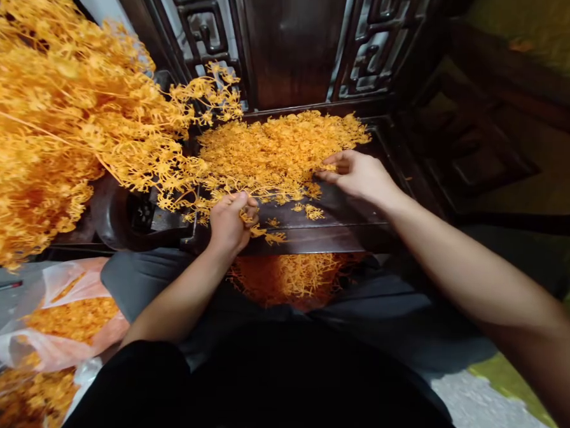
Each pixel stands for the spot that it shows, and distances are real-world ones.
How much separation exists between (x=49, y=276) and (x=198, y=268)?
1.887 feet

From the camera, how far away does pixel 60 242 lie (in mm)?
265

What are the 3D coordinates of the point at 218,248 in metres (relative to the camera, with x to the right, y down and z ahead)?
(-0.100, 0.068, 0.285)

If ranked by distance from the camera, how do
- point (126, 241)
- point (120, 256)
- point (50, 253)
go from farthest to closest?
point (50, 253) → point (120, 256) → point (126, 241)

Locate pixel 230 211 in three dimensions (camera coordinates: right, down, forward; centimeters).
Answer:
(-8.5, -0.5, 29.5)

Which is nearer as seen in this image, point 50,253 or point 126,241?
point 126,241

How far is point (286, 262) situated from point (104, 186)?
1.598 feet

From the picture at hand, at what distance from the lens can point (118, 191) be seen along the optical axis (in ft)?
0.746

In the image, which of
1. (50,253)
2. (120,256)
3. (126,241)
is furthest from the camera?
(50,253)

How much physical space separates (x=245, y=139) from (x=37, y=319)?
82.6 cm

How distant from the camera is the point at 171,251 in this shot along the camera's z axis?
0.379 meters

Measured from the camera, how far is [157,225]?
797 millimetres

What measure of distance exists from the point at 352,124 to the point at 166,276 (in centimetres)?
66.0

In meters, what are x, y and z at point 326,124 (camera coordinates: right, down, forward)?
(0.097, -0.292, 0.512)

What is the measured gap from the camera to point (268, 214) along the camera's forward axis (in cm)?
48.8

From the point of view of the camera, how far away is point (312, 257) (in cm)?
59.9

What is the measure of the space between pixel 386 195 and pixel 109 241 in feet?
1.265

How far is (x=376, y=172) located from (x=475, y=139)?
0.810 ft

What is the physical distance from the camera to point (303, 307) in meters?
0.626

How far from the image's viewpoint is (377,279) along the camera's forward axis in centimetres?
40.2

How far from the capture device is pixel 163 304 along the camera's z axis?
0.262 metres
